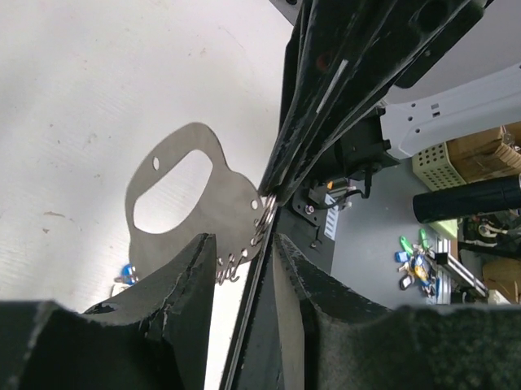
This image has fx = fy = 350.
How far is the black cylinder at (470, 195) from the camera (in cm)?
74.5
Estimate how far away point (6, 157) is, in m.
0.308
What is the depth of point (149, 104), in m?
0.415
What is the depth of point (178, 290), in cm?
8.5
